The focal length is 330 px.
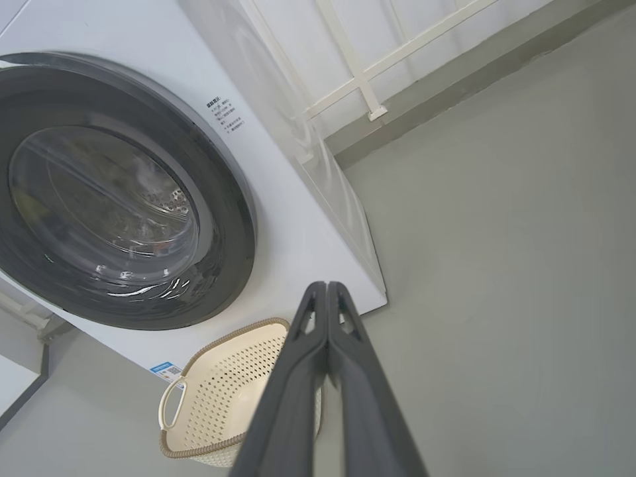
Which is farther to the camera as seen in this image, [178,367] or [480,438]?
[178,367]

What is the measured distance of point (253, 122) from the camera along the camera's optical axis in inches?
16.44

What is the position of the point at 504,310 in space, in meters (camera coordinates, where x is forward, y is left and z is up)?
(0.511, -0.291, -0.113)

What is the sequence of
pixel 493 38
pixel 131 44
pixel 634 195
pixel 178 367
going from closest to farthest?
pixel 131 44
pixel 634 195
pixel 178 367
pixel 493 38

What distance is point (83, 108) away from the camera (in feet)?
1.22

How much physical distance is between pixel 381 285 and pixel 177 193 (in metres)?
0.39

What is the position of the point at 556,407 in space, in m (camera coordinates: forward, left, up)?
(0.386, -0.287, -0.204)

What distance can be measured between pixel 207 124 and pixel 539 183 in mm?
638

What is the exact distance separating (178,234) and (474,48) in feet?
3.99

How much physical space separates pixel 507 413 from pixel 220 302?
0.44 meters

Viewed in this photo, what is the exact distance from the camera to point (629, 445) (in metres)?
0.33

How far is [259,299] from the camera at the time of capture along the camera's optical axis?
0.61 meters

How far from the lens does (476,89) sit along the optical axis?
3.679 ft

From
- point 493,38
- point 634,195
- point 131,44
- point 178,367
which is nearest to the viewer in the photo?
point 131,44

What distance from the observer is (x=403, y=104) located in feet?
3.91

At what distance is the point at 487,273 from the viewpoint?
0.57 meters

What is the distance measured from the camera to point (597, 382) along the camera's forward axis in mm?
380

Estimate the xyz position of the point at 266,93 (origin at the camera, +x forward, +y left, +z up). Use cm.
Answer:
(49.4, 7.8, 22.0)

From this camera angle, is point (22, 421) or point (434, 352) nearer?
point (434, 352)

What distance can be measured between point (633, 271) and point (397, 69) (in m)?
1.01

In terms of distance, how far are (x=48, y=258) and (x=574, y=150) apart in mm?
1021

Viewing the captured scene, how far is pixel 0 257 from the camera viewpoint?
0.50 metres
